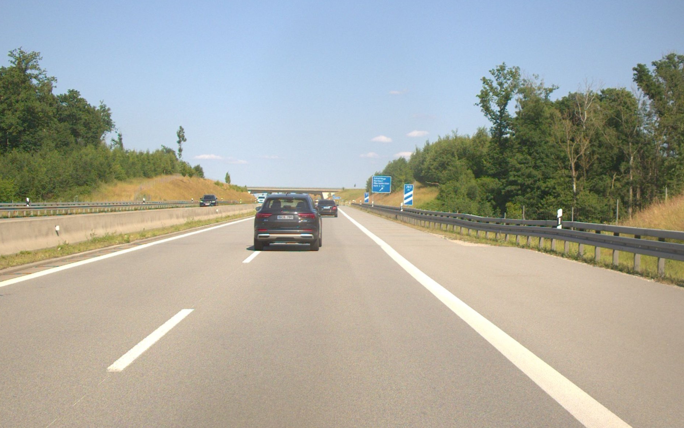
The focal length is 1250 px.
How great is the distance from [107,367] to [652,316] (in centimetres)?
809

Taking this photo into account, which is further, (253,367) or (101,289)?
(101,289)

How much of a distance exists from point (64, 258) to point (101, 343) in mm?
17086

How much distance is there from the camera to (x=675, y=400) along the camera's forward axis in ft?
31.5

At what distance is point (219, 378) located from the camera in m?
10.5

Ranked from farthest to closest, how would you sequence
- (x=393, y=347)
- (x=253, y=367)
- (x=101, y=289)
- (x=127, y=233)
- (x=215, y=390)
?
(x=127, y=233) → (x=101, y=289) → (x=393, y=347) → (x=253, y=367) → (x=215, y=390)

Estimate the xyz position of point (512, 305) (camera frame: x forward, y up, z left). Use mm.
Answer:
(17914, -1297, -2440)

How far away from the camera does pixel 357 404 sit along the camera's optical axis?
934 centimetres

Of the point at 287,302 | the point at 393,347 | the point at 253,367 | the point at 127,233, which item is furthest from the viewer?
the point at 127,233

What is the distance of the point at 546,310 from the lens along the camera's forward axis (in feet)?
56.4

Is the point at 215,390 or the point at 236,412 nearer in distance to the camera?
the point at 236,412

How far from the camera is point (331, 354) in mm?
12214

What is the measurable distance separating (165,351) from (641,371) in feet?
15.0

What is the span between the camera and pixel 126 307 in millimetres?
17041

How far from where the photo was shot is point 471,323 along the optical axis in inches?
604

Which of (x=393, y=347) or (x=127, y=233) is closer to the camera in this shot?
(x=393, y=347)

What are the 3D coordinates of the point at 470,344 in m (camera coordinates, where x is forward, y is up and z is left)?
(13.15, -1.36, -1.35)

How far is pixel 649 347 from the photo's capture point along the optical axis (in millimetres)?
12950

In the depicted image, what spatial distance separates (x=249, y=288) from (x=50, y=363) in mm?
9415

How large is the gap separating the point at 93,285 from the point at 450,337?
9057mm

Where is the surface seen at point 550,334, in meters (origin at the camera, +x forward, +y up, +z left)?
(14.09, -1.35, -2.35)

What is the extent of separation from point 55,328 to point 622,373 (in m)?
6.53

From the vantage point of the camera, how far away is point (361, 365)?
1152cm
